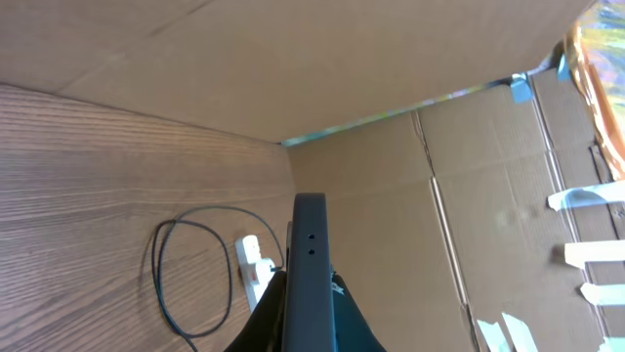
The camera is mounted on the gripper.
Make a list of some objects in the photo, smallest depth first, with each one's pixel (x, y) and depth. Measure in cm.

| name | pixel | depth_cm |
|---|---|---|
| brown cardboard sheet | [277, 70] | 52.5 |
| white power strip | [257, 273] | 67.0 |
| brown cardboard sheet | [566, 116] | 83.4 |
| brown cardboard sheet | [486, 150] | 89.7 |
| brown cardboard sheet | [387, 241] | 98.8 |

